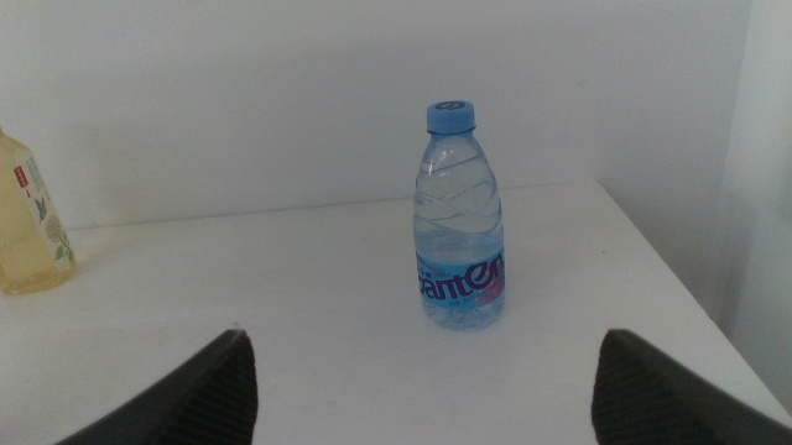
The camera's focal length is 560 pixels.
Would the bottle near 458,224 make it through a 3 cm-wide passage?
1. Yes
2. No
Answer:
2
